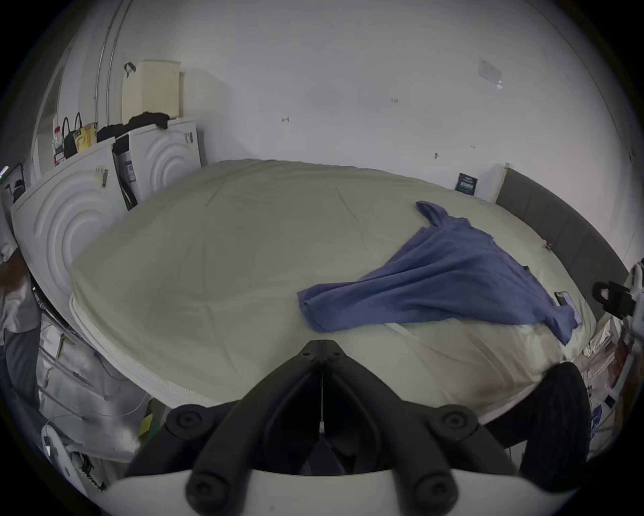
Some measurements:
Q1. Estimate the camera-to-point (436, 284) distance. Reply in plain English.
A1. 30.7 centimeters or so.

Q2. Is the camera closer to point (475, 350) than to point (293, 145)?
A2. Yes.

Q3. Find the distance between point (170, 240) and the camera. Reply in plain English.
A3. The camera is 37.5 centimeters from point (170, 240).

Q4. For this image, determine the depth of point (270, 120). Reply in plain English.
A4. About 96.1 centimeters.

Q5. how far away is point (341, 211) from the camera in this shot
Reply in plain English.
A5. 52.3 centimeters from the camera.

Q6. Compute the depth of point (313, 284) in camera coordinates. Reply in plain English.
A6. It's 31.1 centimeters away.

